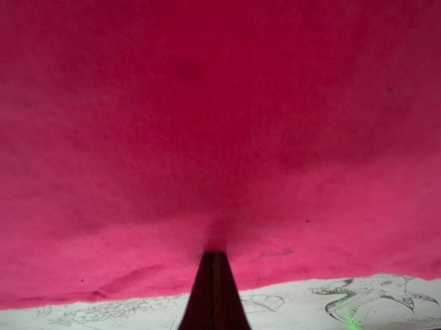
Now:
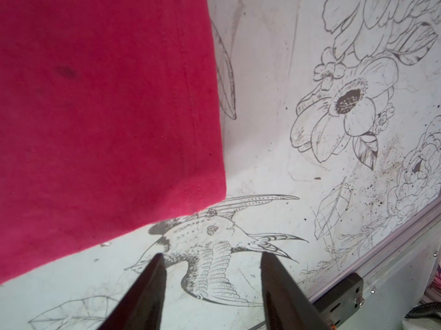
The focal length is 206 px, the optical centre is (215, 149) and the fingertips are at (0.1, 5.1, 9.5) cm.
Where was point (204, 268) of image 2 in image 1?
[352, 300]
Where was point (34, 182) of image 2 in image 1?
[344, 236]
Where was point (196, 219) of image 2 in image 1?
[385, 275]
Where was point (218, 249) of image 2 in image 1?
[374, 293]
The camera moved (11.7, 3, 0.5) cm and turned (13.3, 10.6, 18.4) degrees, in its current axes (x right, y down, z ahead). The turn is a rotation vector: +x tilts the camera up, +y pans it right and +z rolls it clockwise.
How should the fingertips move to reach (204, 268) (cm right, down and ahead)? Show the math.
Match in image 1: (352, 300)
Lens distortion: small
With the camera's turn undone = (352, 300) rotated by (-13.3, -10.6, -18.4) degrees = (370, 308)
Parallax in x = 370 - 204 = 166 px
Pixels from centre = 370 - 215 = 155 px
Depth = (focal length * move right - pixels from centre * move ahead) / parallax = (206 * 11.7 - 155 * 0.5) / 166 = (2410.2 - 77.5) / 166 = 2332.7 / 166 = 14.1 cm
Right of the camera ~ -0.7 cm
Down from the camera ~ 7.7 cm
From the fingertips = (right, down, depth) - fingertips = (-0.7, 7.7, 14.1) - (0.1, 5.1, 9.5) = (-0.8, 2.6, 4.6) cm
Is that point where the fingertips would close? no
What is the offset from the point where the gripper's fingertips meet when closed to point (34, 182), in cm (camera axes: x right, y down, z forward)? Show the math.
Match in image 1: (344, 236)
Lens distortion: small
With the camera's turn undone = (344, 236) rotated by (-13.3, -10.6, -18.4) degrees = (334, 243)
Parallax in x = 334 - 34 = 300 px
Pixels from centre = 334 - 215 = 119 px
Depth = (focal length * move right - pixels from centre * move ahead) / parallax = (206 * 11.7 - 119 * 0.5) / 300 = (2410.2 - 59.5) / 300 = 2350.7 / 300 = 7.8 cm
Right of the camera = (x - centre x) * depth / focal length = (34 - 215) * 7.8 / 206 = -6.9 cm
Down from the camera = (y - centre y) * depth / focal length = (182 - 149) * 7.8 / 206 = 1.2 cm
From the fingertips = (right, down, depth) - fingertips = (-6.9, 1.2, 7.8) - (0.1, 5.1, 9.5) = (-7.0, -3.9, -1.7) cm
Is that point where the fingertips would close? no
